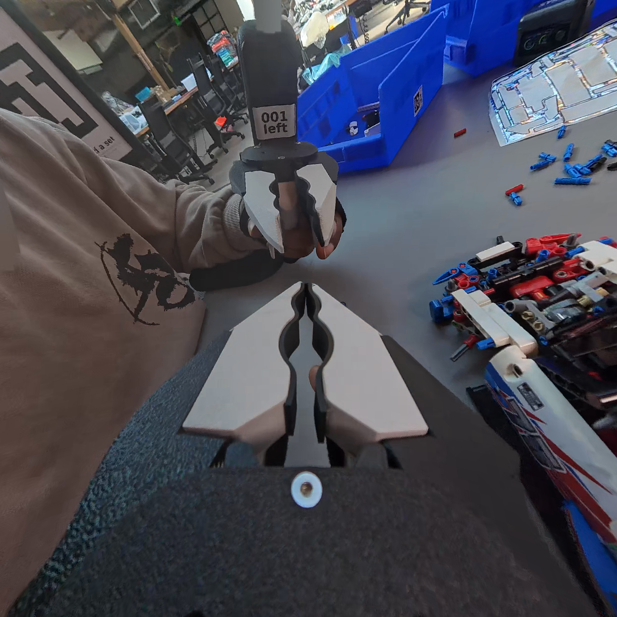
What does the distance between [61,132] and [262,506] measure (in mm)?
452

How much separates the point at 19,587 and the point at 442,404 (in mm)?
295

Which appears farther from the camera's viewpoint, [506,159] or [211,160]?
[211,160]

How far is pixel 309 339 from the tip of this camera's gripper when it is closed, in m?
0.12

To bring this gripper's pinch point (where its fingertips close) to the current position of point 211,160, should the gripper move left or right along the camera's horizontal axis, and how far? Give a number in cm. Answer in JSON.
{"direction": "left", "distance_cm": 151.0}

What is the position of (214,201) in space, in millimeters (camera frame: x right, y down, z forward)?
(-126, -144, 347)

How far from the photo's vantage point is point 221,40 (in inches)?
178.98

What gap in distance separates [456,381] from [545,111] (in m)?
0.35

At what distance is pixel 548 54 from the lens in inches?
13.63

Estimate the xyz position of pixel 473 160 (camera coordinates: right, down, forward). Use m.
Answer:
(0.203, -0.182, 0.319)

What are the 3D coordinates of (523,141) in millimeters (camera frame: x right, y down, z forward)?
(249, -194, 300)

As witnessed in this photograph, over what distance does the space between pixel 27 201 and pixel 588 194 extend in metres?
0.52

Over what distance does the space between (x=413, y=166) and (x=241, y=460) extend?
42.4cm

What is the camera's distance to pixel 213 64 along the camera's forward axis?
4.23 meters

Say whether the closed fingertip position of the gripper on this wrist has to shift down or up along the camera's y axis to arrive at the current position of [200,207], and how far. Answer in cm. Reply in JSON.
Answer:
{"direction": "up", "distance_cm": 12.9}

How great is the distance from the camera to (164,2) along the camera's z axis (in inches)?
180.64

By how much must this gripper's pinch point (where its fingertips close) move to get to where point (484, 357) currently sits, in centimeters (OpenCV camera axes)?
(12.5, 4.9, 3.0)

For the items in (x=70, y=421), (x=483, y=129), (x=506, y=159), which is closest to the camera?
(x=70, y=421)

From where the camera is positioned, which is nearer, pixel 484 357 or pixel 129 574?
pixel 129 574

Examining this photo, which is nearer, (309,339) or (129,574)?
(129,574)

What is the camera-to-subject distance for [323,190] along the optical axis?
7.64 inches

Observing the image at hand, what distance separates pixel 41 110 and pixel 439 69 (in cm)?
77.8

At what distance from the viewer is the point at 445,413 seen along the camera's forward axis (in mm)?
68

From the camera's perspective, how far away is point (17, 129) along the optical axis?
0.26 m

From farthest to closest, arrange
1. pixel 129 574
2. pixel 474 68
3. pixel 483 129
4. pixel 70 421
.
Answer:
pixel 474 68 > pixel 483 129 > pixel 70 421 > pixel 129 574

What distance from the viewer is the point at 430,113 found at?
1.449 ft

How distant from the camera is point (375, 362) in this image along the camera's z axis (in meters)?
0.08
